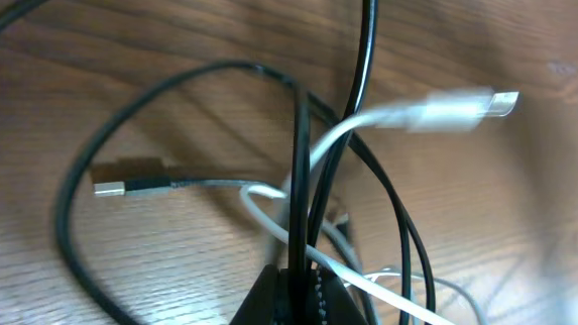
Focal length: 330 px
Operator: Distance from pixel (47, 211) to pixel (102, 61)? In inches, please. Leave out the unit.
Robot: 3.0
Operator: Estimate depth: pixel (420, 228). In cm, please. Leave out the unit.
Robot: 28.5
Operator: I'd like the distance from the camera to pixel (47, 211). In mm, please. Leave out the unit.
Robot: 154
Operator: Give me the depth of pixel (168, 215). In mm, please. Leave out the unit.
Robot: 180
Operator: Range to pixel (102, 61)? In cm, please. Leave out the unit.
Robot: 16.5
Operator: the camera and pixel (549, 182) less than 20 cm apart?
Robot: Nope.
